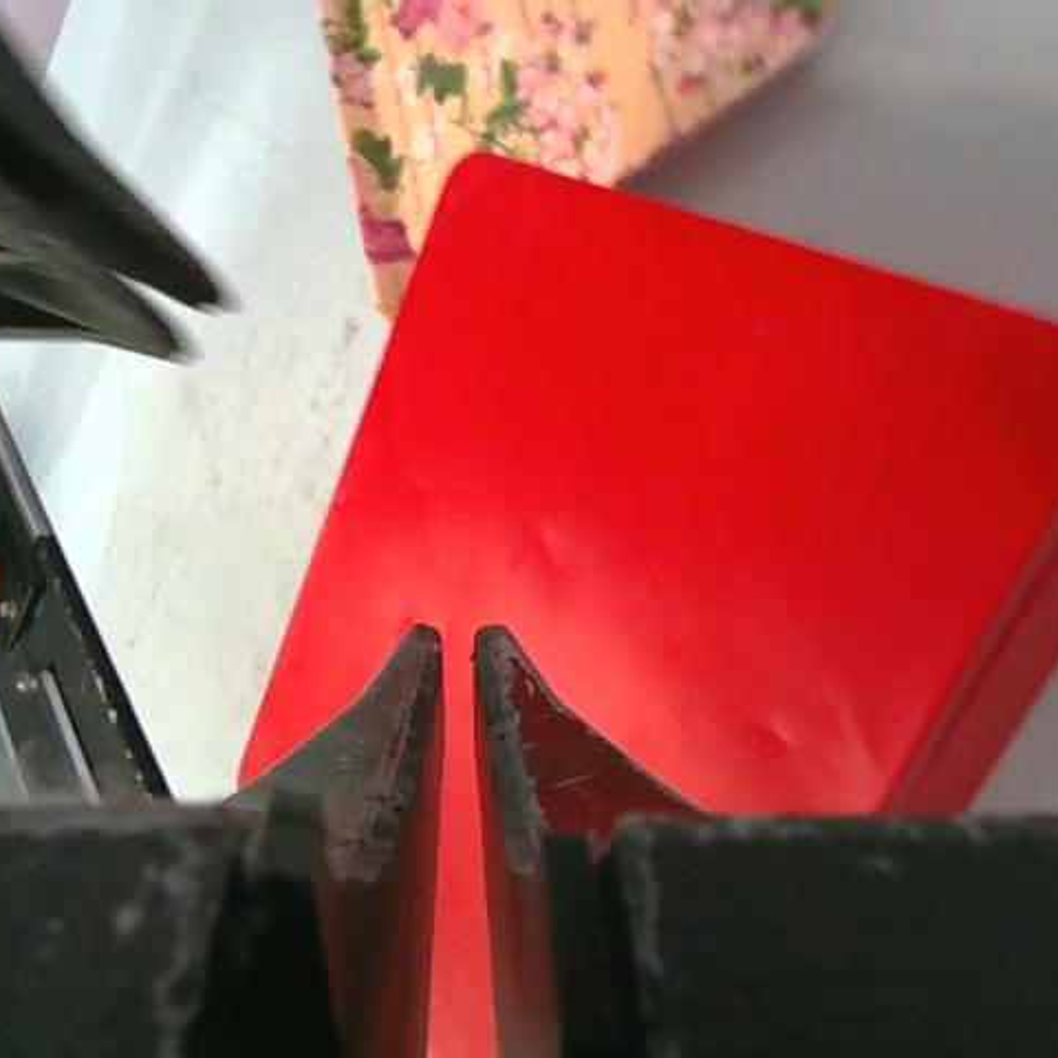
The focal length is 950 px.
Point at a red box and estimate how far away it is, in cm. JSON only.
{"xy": [735, 461], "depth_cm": 21.9}
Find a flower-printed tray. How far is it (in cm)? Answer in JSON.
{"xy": [552, 82], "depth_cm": 36.0}
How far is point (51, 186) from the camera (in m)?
0.195
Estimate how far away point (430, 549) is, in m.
0.285
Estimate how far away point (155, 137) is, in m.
0.599
